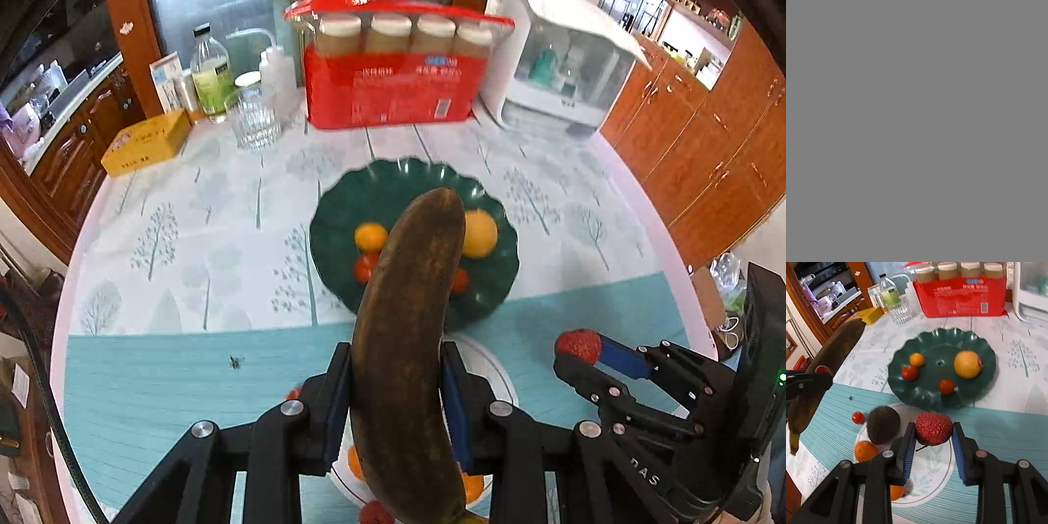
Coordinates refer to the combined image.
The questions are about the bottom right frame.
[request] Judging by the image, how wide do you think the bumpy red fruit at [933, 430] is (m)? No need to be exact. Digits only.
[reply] 0.03
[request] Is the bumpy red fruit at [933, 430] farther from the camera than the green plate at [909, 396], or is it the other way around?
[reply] green plate
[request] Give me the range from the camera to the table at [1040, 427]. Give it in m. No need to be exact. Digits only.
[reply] 0.20
